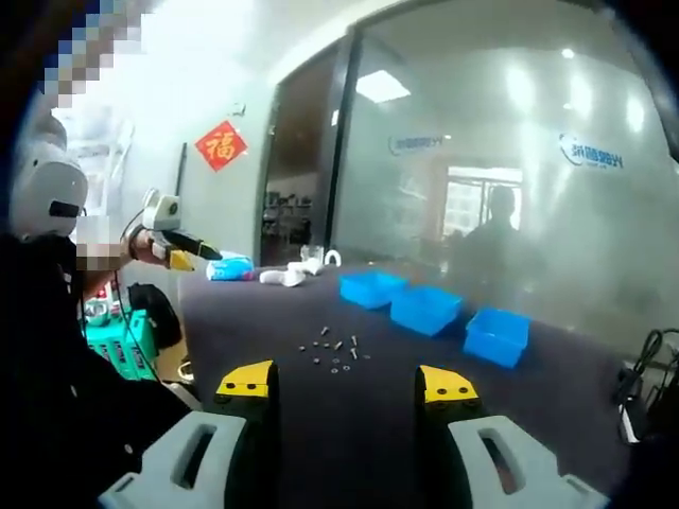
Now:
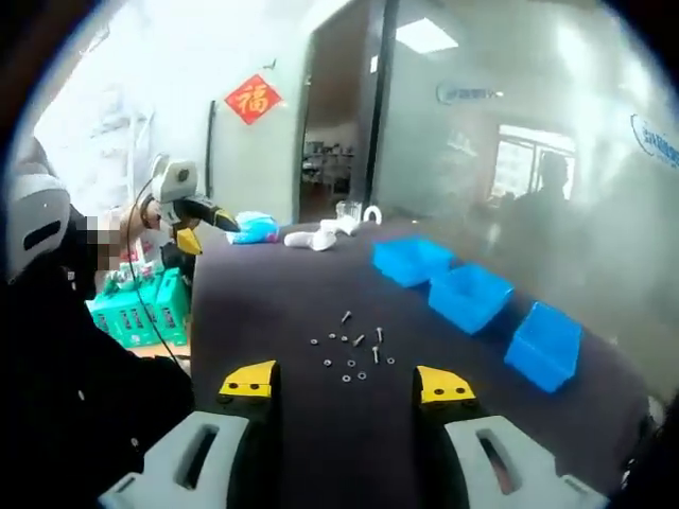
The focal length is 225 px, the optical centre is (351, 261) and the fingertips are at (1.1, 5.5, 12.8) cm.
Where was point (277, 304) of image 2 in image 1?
[261, 327]
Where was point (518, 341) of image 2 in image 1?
[472, 333]
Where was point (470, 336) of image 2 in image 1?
[430, 337]
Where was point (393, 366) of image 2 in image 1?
[369, 360]
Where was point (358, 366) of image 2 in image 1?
[341, 362]
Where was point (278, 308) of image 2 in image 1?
[262, 329]
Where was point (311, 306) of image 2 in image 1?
[293, 325]
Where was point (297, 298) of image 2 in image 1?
[280, 320]
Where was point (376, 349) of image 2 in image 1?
[353, 350]
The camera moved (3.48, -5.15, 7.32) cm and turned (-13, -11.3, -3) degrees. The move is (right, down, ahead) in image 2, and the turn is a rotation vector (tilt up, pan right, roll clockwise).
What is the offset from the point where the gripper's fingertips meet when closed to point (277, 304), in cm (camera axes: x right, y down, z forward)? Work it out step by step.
Same point in image 1: (261, 327)
Lens distortion: small
Corrected for the turn = (261, 327) rotated by (13, 11.3, 3) degrees = (310, 269)
Disparity in y = 269 - 304 = -35 px
Pixels from centre = 269 - 261 = 8 px
Depth = (focal length · move down - pixels from centre · move ahead) / disparity = (225 · (-5.15) - 8 · 7.32) / (-35) = (-1158.75 - 58.56) / (-35) = -1217.31 / (-35) = 34.8 cm
Right of the camera ≈ -12.1 cm
Down from the camera ≈ 7.2 cm
From the fingertips = (right, down, depth) - fingertips = (-12.1, 7.2, 34.8) - (1.1, 5.5, 12.8) = (-13.2, 1.7, 22.0) cm
Would closing now pinch that exact spot? no
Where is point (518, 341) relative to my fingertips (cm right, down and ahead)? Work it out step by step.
Same point in image 1: (472, 333)
Lens distortion: too large to triangulate
Estimated depth ≈ 23.8 cm
Right of the camera ≈ 23.5 cm
Down from the camera ≈ 11.4 cm
From the fingertips = (right, down, depth) - fingertips = (23.5, 11.4, 23.8) - (1.1, 5.5, 12.8) = (22.4, 5.9, 11.0) cm
Would closing now pinch that exact spot? no
